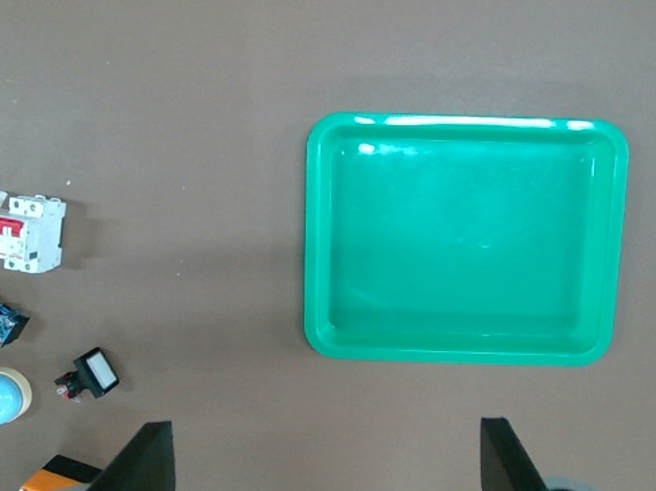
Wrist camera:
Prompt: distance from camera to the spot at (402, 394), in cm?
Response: 59.8 cm

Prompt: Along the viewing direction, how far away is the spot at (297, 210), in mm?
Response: 579 mm

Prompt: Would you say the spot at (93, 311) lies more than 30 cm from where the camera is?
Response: yes

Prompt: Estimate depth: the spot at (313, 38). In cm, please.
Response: 55.0 cm

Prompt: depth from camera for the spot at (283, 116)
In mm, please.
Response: 565 mm

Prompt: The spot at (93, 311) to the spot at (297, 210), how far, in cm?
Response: 26.5 cm

